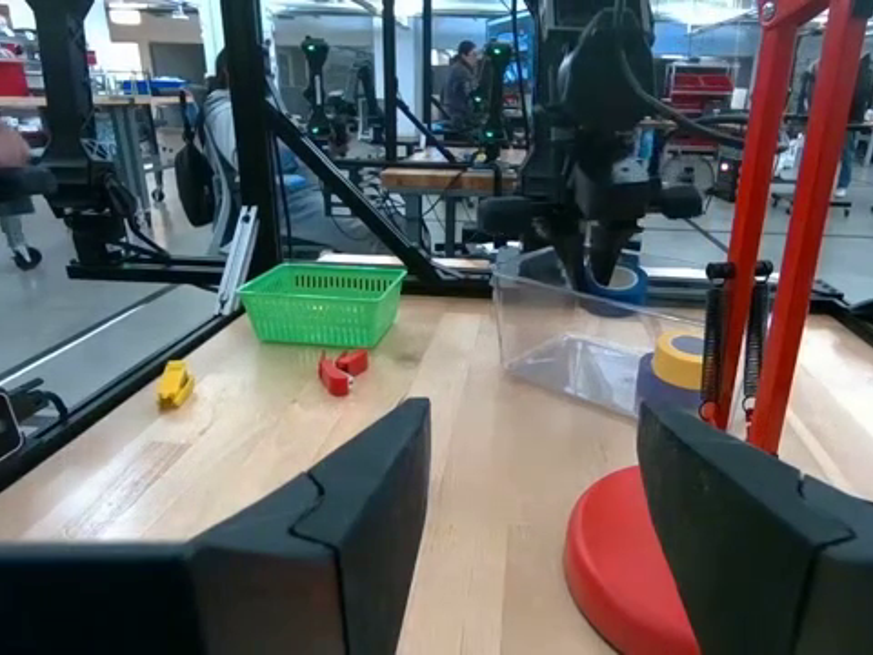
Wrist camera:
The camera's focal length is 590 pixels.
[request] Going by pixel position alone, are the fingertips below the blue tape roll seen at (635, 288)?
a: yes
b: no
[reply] a
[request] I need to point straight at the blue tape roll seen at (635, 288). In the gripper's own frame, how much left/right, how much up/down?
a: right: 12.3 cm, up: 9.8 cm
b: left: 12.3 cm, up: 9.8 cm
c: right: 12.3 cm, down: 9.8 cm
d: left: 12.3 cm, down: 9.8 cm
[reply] c
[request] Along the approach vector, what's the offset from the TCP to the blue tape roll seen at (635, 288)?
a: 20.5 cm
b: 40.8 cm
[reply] b
